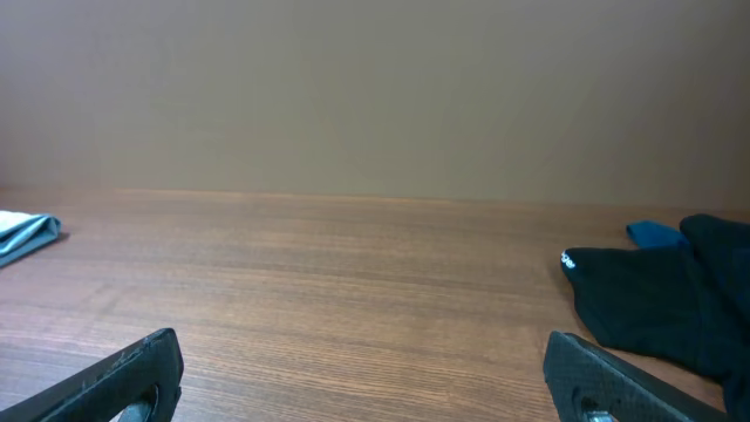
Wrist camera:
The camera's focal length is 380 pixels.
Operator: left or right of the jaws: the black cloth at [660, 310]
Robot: Right.
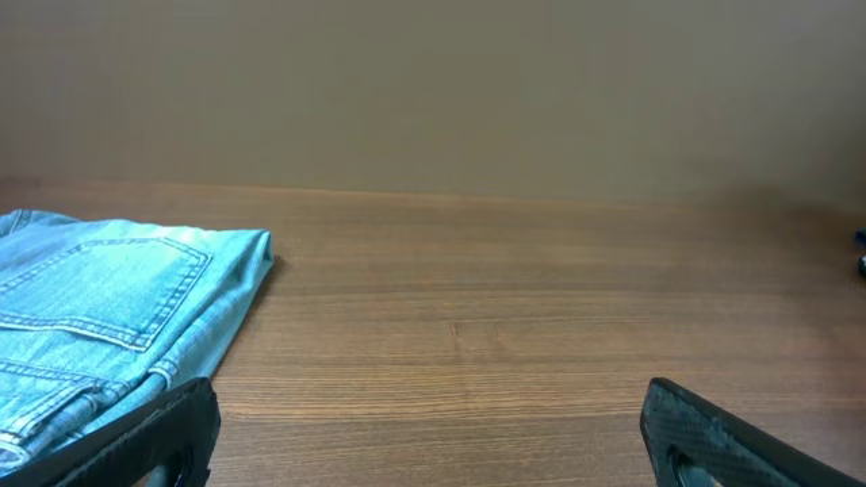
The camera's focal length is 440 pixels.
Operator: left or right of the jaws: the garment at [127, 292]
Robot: Left.
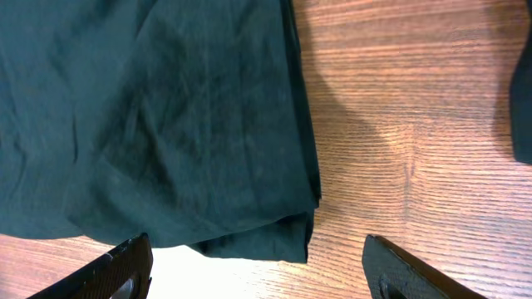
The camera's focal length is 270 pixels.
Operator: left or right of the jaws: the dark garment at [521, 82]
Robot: Right.
